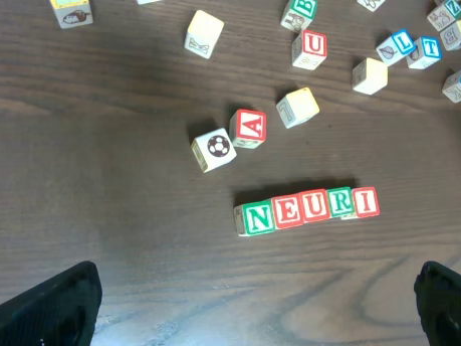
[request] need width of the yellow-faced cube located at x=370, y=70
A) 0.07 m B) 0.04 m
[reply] B)
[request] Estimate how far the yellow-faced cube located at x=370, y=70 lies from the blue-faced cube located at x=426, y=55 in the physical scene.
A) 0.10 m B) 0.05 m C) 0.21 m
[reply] A)
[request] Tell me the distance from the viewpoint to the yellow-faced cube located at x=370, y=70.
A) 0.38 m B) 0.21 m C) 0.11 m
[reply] A)
